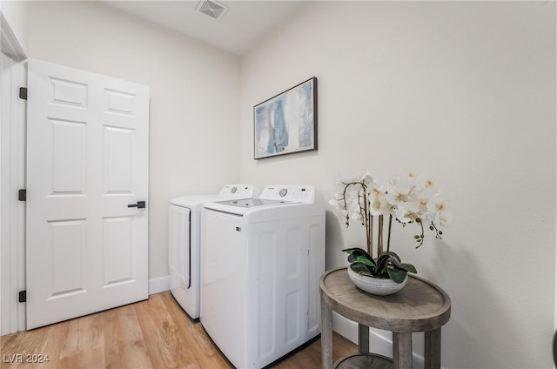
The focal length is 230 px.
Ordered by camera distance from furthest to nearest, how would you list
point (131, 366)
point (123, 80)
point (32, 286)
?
point (123, 80) → point (32, 286) → point (131, 366)

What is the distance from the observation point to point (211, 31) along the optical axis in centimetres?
226

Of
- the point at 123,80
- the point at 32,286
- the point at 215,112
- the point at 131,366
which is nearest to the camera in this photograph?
the point at 131,366

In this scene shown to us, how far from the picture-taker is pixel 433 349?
949 mm

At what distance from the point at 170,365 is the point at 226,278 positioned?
59cm

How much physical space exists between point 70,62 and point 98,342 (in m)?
2.08

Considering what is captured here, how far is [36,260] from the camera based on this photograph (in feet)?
5.34

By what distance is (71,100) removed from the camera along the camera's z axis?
174cm

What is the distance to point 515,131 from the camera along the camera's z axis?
92 centimetres

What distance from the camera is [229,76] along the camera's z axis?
2.64m

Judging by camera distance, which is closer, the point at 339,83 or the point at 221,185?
the point at 339,83

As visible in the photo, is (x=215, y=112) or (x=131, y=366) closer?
(x=131, y=366)

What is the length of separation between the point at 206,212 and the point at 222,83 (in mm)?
1707

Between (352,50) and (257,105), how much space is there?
1.12 meters

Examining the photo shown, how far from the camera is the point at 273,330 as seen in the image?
1.29 meters

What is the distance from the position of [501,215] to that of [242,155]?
2265 mm

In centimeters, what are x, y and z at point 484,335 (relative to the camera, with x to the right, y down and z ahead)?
(91, 67, 100)

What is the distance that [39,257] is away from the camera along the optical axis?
1.63 metres

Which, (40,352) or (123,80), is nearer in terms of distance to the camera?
(40,352)

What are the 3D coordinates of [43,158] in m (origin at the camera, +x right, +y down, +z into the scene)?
(-1.70, -0.19, 1.64)

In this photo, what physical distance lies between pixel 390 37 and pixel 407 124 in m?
0.54

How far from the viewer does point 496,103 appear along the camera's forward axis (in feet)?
3.17

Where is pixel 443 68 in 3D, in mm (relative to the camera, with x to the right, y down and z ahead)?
(816, -575, 1120)
